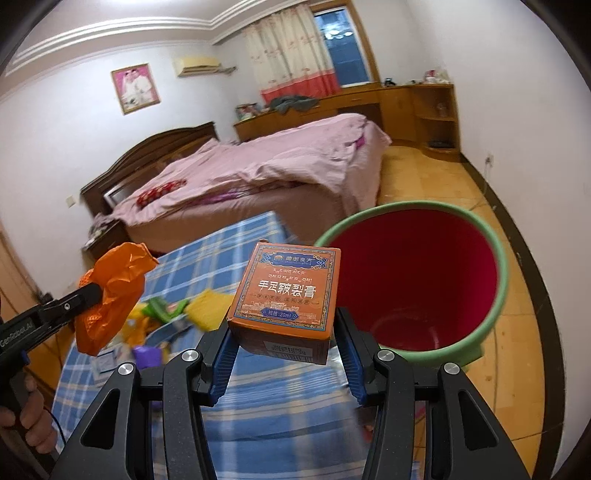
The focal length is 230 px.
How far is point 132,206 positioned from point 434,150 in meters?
2.937

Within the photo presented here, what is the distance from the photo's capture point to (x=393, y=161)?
2.075m

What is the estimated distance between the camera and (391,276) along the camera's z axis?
370 millimetres

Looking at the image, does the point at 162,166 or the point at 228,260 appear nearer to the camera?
the point at 228,260

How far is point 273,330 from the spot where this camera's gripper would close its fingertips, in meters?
0.045

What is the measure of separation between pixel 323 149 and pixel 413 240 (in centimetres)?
78.8

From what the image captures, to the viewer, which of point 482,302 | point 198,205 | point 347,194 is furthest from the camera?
point 198,205

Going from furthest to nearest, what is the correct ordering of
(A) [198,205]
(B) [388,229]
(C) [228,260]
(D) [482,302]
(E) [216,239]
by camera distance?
(A) [198,205] → (E) [216,239] → (C) [228,260] → (B) [388,229] → (D) [482,302]

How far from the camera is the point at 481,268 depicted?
215mm

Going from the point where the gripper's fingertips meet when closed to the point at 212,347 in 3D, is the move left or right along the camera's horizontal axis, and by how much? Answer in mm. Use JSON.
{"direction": "left", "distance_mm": 32}

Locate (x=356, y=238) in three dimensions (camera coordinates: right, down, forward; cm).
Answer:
(9.7, -2.1, 32.9)

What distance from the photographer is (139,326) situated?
0.870 feet

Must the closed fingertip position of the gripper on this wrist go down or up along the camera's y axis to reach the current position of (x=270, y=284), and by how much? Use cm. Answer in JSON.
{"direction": "up", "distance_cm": 2.2}

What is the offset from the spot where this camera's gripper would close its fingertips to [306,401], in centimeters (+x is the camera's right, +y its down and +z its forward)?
(1.2, 8.8, 3.3)

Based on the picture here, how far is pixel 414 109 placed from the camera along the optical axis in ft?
6.146

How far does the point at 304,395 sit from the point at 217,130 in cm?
360.1

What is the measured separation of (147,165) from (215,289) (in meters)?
2.456

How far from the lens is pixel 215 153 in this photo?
2.382 metres

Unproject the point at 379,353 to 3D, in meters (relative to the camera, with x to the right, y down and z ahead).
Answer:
(0.034, 0.038, 0.077)

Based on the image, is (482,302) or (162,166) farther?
(162,166)

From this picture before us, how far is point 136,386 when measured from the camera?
0.055m

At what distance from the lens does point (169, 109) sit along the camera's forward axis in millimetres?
2180

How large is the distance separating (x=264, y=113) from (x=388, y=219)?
339.3 cm

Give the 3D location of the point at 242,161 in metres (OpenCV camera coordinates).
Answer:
(-0.322, -0.603, 1.410)

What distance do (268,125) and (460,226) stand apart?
3.429 meters

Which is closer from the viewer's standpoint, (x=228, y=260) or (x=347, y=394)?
(x=347, y=394)

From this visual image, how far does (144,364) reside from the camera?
0.197 meters
